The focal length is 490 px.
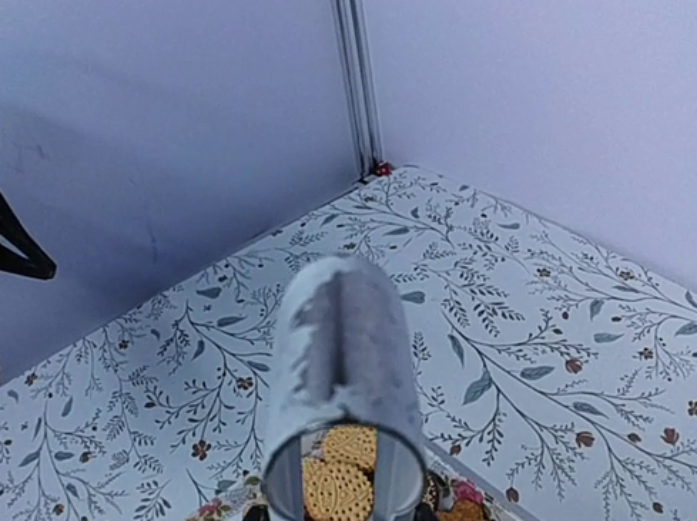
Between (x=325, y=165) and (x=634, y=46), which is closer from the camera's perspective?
(x=634, y=46)

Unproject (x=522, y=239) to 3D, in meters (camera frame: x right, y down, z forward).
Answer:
(0.198, -0.024, 0.531)

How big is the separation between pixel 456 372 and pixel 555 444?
4.20 inches

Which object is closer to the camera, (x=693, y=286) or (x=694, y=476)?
(x=694, y=476)

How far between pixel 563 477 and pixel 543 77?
0.393 m

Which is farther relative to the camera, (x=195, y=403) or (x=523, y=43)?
(x=523, y=43)

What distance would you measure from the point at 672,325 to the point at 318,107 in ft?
1.738

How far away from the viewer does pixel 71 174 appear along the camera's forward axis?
0.489 meters

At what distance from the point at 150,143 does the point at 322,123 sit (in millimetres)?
257

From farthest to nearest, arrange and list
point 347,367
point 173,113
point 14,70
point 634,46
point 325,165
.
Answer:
point 325,165, point 173,113, point 14,70, point 634,46, point 347,367

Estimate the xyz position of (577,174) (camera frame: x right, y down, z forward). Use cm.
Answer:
(25.6, -9.7, 49.7)

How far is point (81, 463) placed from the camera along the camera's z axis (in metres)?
0.361

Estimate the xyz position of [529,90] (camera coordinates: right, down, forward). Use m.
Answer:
(0.201, -0.189, 0.492)

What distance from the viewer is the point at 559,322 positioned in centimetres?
42.2

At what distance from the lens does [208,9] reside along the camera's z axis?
511 mm

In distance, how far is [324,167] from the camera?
72.4cm

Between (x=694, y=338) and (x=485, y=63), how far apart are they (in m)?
0.372

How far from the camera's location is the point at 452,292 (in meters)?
0.480

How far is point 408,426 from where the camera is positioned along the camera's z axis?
0.067 meters

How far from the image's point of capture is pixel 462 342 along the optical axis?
1.394ft

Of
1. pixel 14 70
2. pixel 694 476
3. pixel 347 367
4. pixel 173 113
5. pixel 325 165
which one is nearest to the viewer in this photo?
pixel 347 367

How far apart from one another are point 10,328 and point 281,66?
0.486 metres

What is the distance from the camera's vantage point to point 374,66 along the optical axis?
665mm
